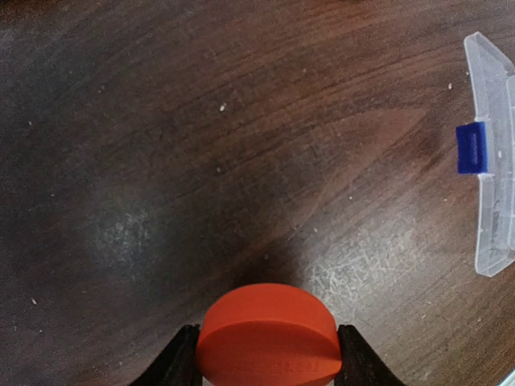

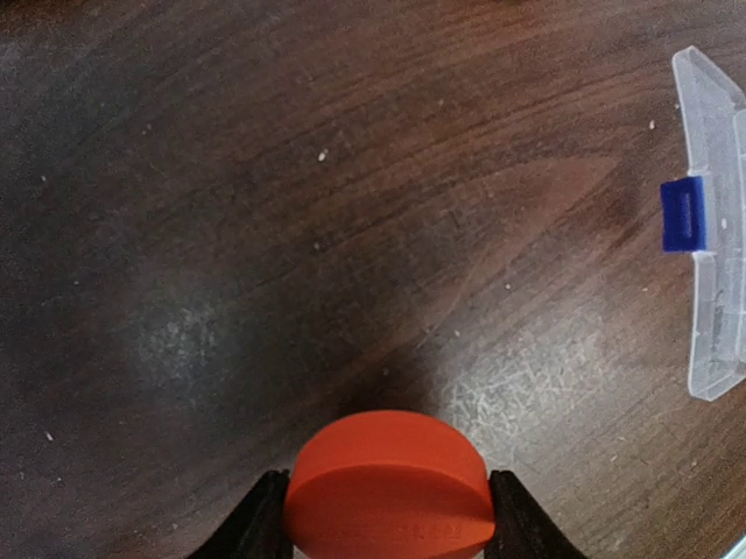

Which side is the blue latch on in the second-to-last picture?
right
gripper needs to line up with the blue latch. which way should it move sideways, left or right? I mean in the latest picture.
right
